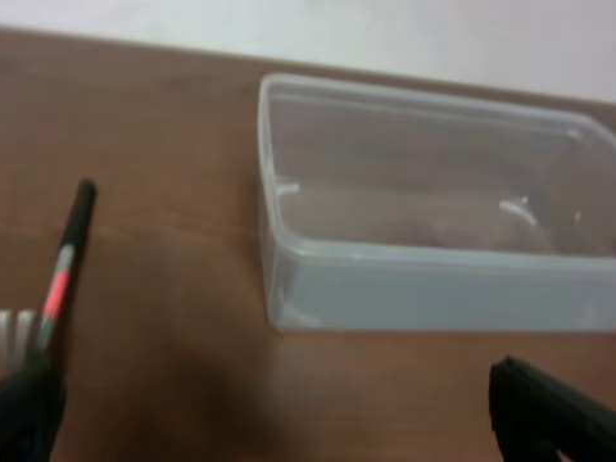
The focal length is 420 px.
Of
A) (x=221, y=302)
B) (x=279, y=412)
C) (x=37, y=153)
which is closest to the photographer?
(x=279, y=412)

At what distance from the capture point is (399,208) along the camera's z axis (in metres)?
0.41

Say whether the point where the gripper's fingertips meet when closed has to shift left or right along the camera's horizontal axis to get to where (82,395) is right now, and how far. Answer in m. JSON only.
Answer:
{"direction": "left", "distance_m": 0.122}

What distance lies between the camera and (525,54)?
605 millimetres

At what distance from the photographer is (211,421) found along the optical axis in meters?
0.23

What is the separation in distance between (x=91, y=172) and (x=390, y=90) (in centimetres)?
26.5

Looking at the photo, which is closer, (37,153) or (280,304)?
(280,304)

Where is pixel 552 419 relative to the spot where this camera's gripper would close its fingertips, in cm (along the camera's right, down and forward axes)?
(5.0, 0.0, -1.9)

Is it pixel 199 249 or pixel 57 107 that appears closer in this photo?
pixel 199 249

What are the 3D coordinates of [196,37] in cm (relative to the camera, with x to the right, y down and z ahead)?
(-14.4, -25.0, 53.1)

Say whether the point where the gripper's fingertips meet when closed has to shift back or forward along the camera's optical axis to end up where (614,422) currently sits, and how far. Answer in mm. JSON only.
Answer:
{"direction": "back", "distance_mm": 27}

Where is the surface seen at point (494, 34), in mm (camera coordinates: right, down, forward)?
(253, -268, 577)

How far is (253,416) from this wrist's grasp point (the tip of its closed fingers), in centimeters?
16.6

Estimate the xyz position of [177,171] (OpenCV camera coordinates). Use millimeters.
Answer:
(-120, -55, 378)

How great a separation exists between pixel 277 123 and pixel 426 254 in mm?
178

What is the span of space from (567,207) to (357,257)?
29.7 cm

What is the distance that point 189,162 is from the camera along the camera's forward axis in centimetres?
39.0

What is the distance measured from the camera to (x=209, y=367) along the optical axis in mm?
256

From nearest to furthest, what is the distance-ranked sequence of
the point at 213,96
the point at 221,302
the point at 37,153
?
the point at 221,302 < the point at 37,153 < the point at 213,96

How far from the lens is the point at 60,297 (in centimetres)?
23.9

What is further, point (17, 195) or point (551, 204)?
point (551, 204)

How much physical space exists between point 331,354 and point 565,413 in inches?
8.51

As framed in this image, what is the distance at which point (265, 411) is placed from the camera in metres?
0.24

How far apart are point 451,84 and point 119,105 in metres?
0.46

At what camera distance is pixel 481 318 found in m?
0.30

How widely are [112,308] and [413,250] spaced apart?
19.5 cm

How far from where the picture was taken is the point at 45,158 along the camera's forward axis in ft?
1.16
